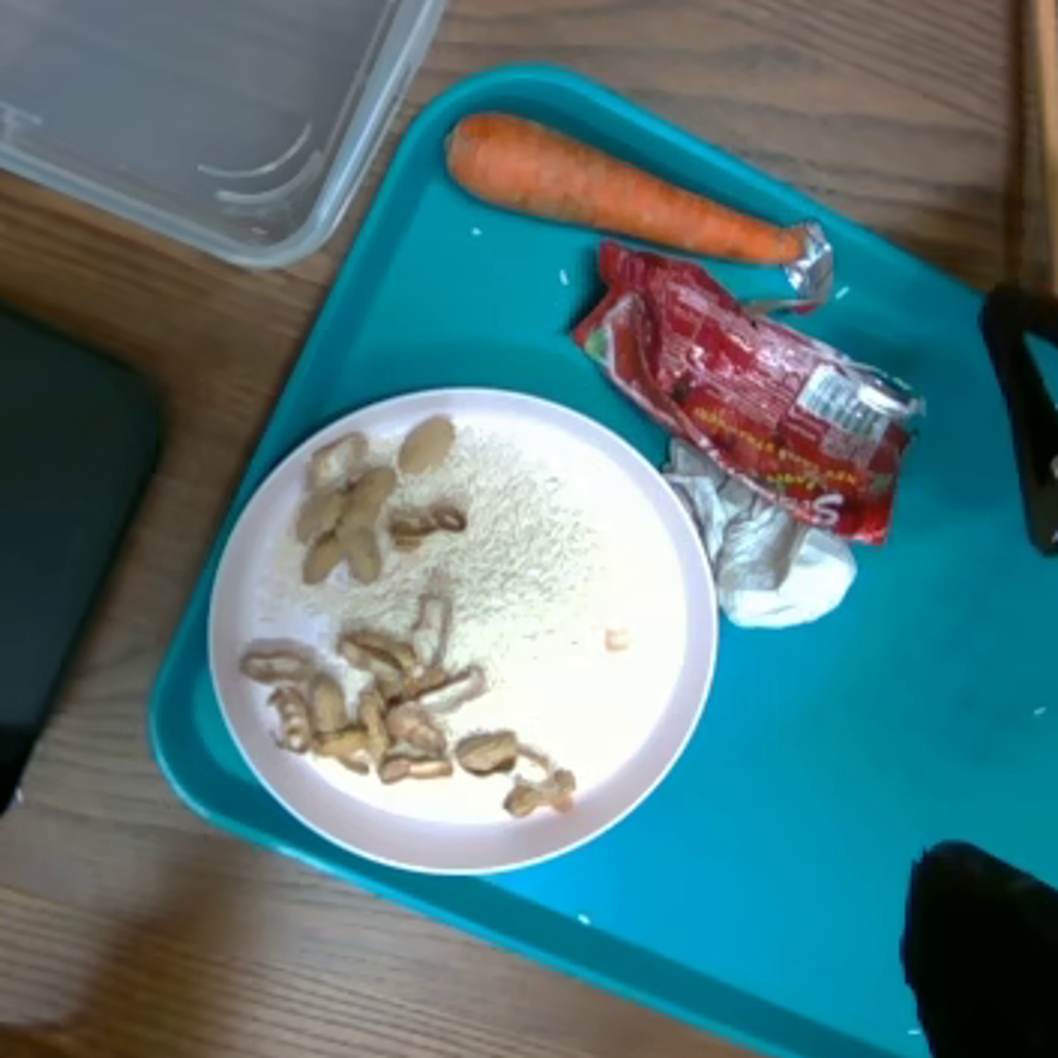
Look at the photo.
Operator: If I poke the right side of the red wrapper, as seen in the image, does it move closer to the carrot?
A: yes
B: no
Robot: A: yes
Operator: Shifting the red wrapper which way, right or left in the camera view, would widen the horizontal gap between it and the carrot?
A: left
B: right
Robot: B: right
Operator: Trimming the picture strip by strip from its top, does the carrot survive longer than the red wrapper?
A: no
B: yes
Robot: A: no
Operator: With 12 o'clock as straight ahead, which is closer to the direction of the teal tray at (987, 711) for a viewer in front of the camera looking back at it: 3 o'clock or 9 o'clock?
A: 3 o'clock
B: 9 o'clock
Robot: B: 9 o'clock
